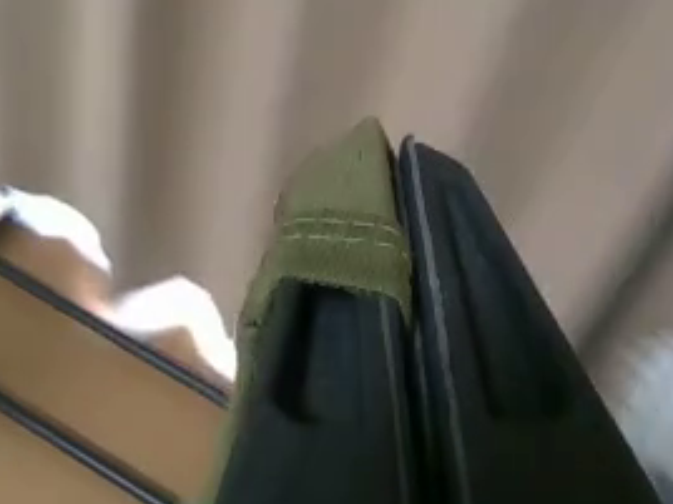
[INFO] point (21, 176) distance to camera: 47.4 in
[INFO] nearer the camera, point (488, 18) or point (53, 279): point (488, 18)
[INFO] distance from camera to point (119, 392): 42.3 in
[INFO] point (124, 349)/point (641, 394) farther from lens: point (124, 349)
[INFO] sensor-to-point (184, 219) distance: 42.3 in
